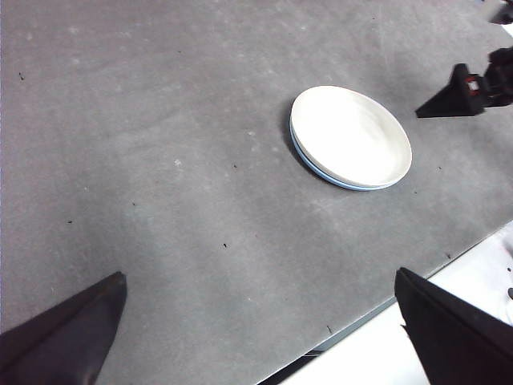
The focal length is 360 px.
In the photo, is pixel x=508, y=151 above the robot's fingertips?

yes

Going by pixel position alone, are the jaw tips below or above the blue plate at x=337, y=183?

below

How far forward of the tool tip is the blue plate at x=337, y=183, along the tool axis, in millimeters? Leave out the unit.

390

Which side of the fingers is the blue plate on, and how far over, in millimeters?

right by 106

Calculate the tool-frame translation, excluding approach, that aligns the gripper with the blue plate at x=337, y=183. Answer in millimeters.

right by 106 and down by 99

